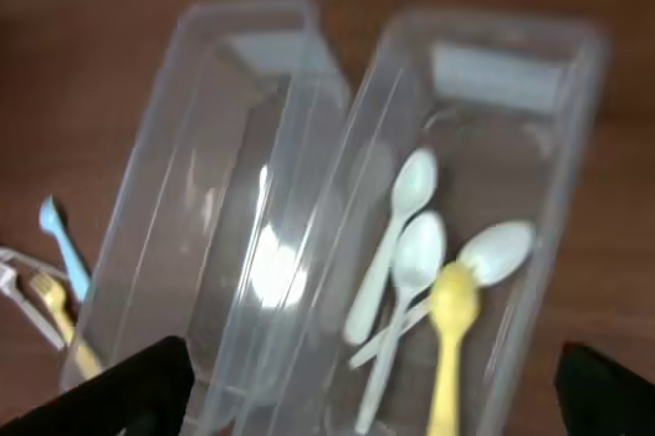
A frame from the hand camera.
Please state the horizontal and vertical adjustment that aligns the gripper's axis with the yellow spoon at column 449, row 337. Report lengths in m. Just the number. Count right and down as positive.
(0.053, 0.128)

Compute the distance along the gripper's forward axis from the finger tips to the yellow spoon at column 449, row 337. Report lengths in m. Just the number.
0.150

